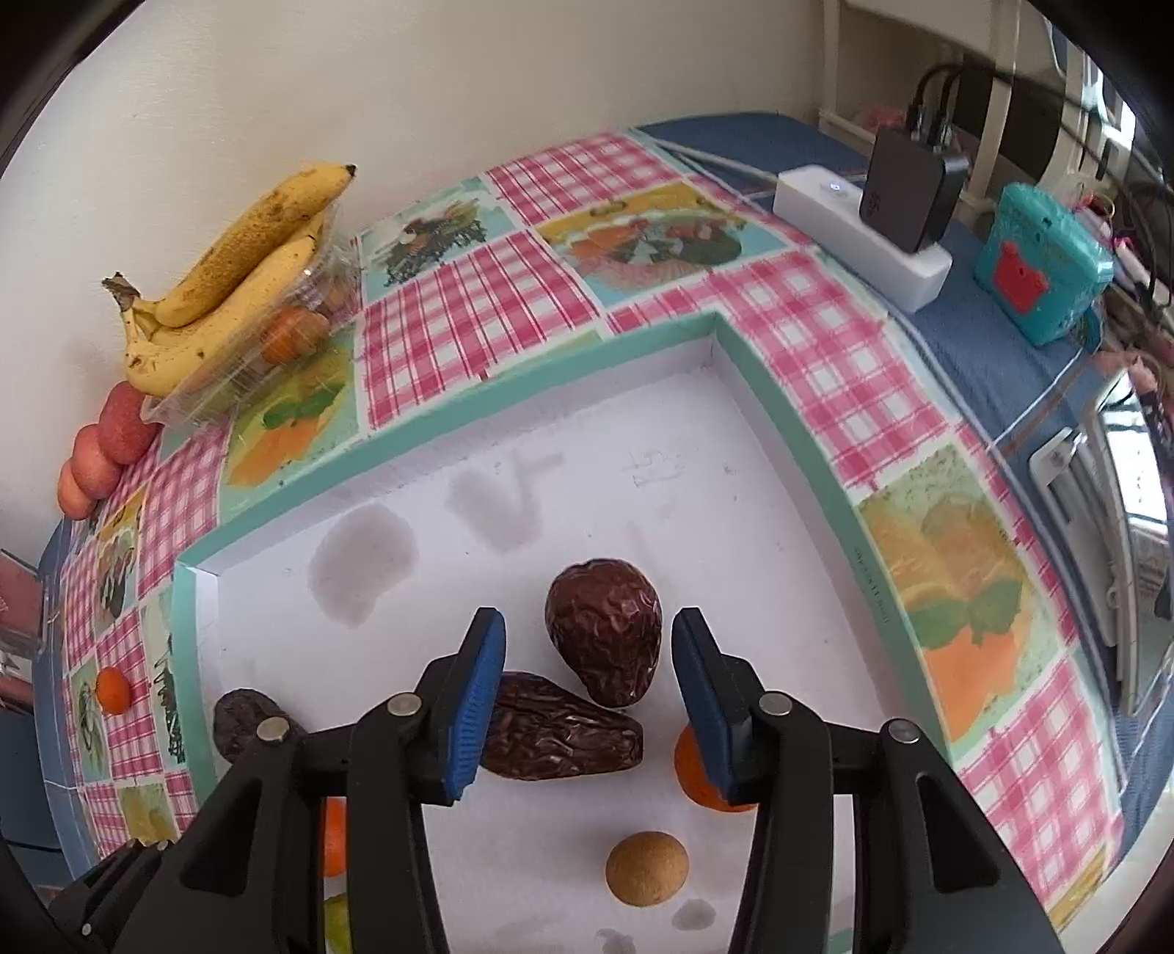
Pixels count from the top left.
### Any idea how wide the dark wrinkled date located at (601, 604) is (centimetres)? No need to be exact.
3 cm

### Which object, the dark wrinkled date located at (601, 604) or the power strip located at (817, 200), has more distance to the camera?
The power strip

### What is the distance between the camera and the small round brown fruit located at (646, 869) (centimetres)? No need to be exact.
10 cm

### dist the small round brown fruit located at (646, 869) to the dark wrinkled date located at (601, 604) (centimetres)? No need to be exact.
8 cm

